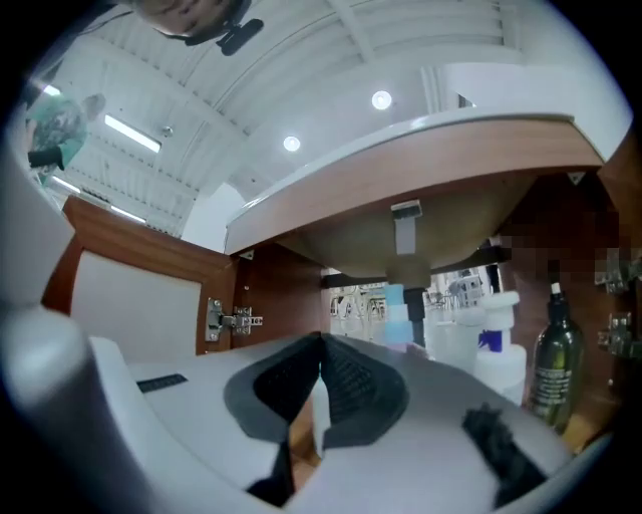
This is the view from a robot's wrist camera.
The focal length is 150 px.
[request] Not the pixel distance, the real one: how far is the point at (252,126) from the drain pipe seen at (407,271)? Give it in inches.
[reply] It comes to 104.0 inches.
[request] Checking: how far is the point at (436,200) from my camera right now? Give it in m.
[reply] It's about 0.149 metres away.
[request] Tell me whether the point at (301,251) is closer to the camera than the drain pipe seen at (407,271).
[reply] no
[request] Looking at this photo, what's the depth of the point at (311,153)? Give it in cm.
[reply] 468.1 centimetres, roughly.
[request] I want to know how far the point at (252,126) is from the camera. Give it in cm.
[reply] The camera is 163.1 centimetres from the point at (252,126).
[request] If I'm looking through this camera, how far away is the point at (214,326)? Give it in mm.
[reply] Depth: 177 millimetres.
